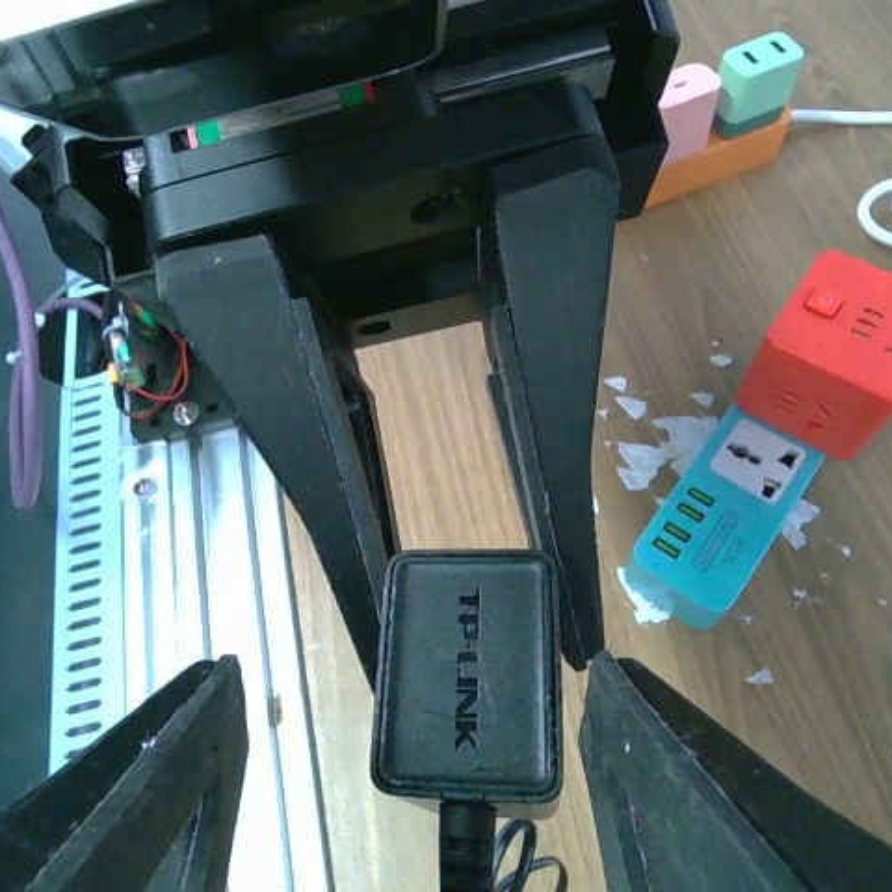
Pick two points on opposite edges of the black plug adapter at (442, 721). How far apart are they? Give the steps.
Physical span ≈ 2.5 cm
Opposite edges: (376, 721), (558, 721)
Apparent span = 558 - 376 = 182 px
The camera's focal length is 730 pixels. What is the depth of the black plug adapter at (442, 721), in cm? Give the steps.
Depth = focal length * physical span / apparent span = 730 * 2.5 / 182 = 10.0 cm
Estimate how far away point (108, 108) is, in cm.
9.1
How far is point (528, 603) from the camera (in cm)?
10.6
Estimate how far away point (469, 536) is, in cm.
38.0
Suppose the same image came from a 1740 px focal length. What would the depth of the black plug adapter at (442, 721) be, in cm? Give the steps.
Depth = focal length * physical span / apparent span = 1740 * 2.5 / 182 = 23.9 cm
